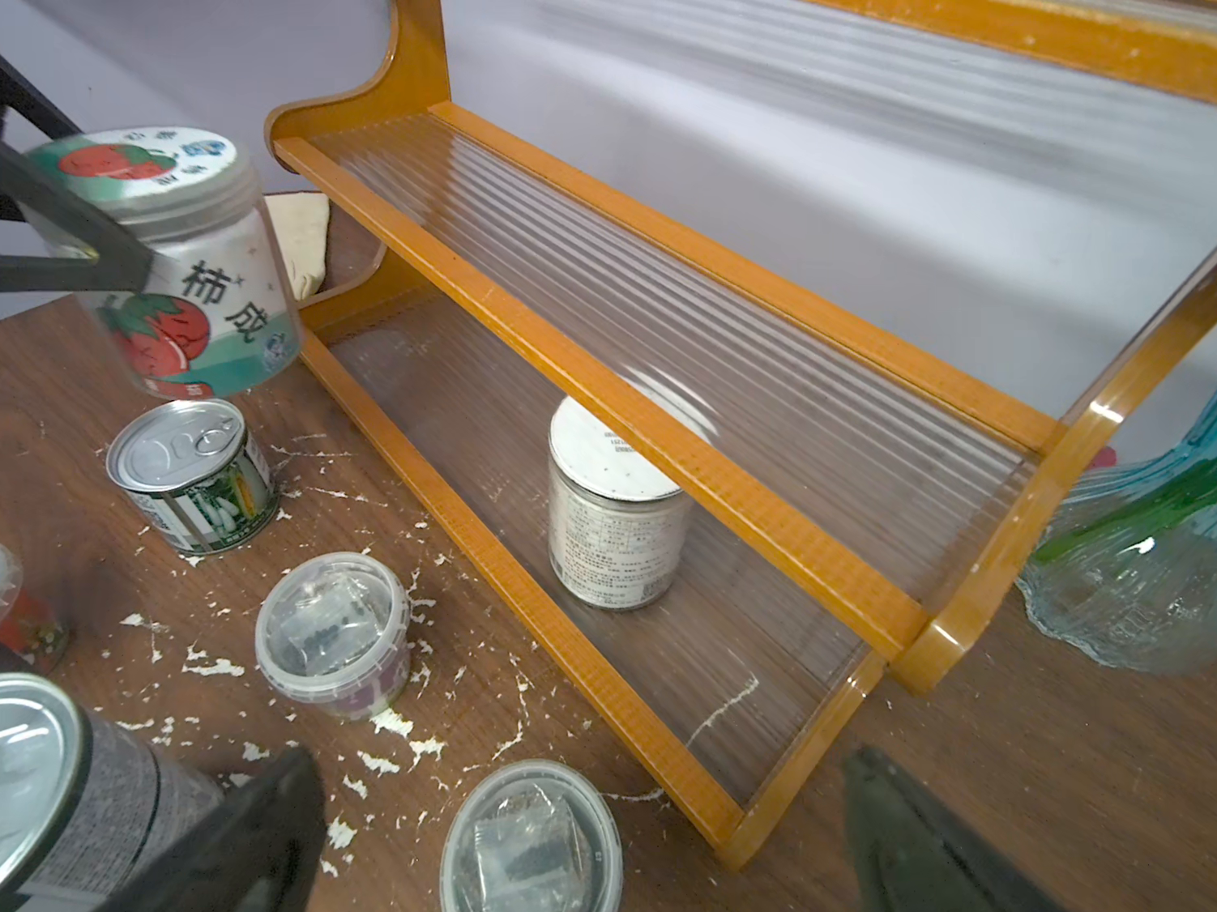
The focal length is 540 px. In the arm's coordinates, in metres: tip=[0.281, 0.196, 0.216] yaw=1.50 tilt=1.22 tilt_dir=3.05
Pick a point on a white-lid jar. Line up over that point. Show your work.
White-lid jar: pixel (615, 513)
Spot straight below the gripper: (559, 908)
Gap right in the image: about 0.022 m
Gap up in the image: about 0.139 m
Image right, in the arm's axes = (cos(yaw), sin(yaw)) = (cos(1.50), sin(1.50)) = (0.071, 0.997)
Image up, in the arm's axes = (-sin(yaw), cos(yaw)) = (-0.997, 0.071)
Move = gap right * image right + gap up * image up = 0.022 * (0.071, 0.997) + 0.139 * (-0.997, 0.071) = (-0.137, 0.032) m
Goal = tip + move = (0.281, 0.196) + (-0.137, 0.032) = (0.144, 0.228) m
Distance to move = sqrt((-0.137)^2 + 0.032^2) = 0.141 m
Lined up to begin with (within 0.02 m)? 0.141 >= 0.02, so no
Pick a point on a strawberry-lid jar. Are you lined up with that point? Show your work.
Strawberry-lid jar: pixel (198, 277)
Spot straight below the gripper: (559, 908)
Gap right in the image: about -0.153 m
Gap up in the image: about 0.174 m
Image right, in the arm's axes = (cos(yaw), sin(yaw)) = (cos(1.50), sin(1.50)) = (0.071, 0.997)
Image up, in the arm's axes = (-sin(yaw), cos(yaw)) = (-0.997, 0.071)
Move = gap right * image right + gap up * image up = -0.153 * (0.071, 0.997) + 0.174 * (-0.997, 0.071) = (-0.184, -0.140) m
Goal = tip + move = (0.281, 0.196) + (-0.184, -0.140) = (0.097, 0.056) m
Distance to move = sqrt((-0.184)^2 + (-0.140)^2) = 0.231 m
Lined up (within 0.02 m)? 0.231 >= 0.02, so no
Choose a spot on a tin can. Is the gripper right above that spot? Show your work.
Tin can: pixel (190, 470)
Spot straight below the gripper: (559, 908)
Gap right in the image: about -0.225 m
Gap up in the image: about 0.193 m
Image right, in the arm's axes = (cos(yaw), sin(yaw)) = (cos(1.50), sin(1.50)) = (0.071, 0.997)
Image up, in the arm's axes = (-sin(yaw), cos(yaw)) = (-0.997, 0.071)
Move = gap right * image right + gap up * image up = -0.225 * (0.071, 0.997) + 0.193 * (-0.997, 0.071) = (-0.208, -0.211) m
Goal = tip + move = (0.281, 0.196) + (-0.208, -0.211) = (0.073, -0.015) m
Distance to move = sqrt((-0.208)^2 + (-0.211)^2) = 0.296 m
Lined up (within 0.02 m)? 0.296 >= 0.02, so no
